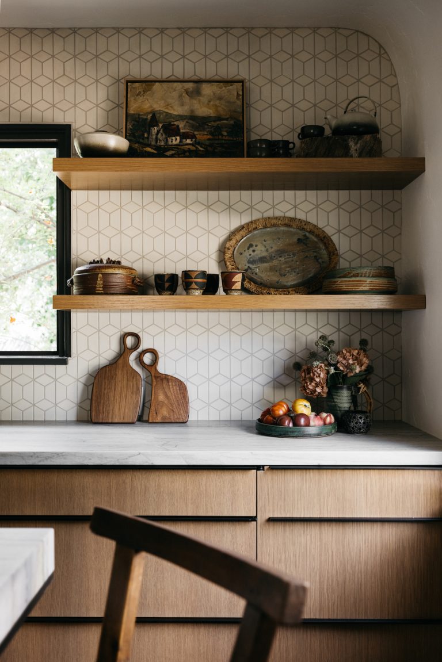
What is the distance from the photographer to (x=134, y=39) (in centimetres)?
258

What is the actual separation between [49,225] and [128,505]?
145 cm

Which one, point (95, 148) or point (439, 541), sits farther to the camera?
point (95, 148)

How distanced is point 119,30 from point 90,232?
992mm

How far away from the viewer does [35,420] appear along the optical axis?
2.58 meters

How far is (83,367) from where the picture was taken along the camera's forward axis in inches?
102

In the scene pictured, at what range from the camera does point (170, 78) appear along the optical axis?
2.57 meters

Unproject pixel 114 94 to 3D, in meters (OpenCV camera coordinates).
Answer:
(-0.52, -1.15, 2.58)

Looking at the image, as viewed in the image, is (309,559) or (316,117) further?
(316,117)

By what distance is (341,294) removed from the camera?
2.31 metres

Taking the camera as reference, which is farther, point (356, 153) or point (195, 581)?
point (356, 153)

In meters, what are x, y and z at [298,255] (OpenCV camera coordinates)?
(0.37, -0.36, 2.55)

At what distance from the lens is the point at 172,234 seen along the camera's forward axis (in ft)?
8.48

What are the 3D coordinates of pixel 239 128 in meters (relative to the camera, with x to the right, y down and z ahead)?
(0.09, -0.96, 2.50)

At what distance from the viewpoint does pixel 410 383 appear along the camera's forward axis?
2.46 m

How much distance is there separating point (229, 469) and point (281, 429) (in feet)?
1.08

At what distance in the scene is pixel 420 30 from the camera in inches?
87.0

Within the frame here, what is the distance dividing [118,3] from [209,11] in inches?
16.3

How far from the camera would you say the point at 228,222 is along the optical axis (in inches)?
102

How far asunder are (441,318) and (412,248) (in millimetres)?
453

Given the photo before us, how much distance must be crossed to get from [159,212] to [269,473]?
137cm
